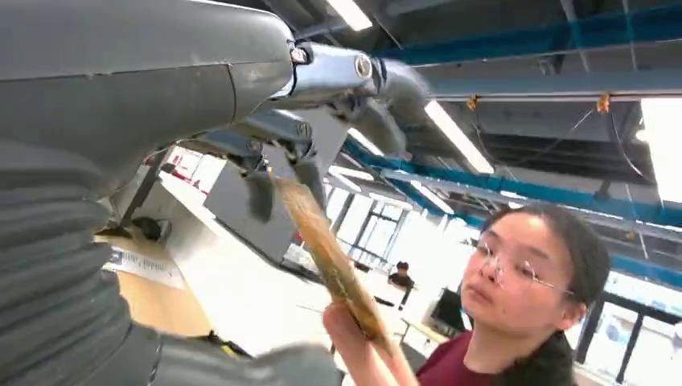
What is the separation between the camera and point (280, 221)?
469 millimetres

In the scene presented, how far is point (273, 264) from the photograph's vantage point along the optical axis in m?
0.451

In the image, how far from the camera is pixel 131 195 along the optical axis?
3.433 feet
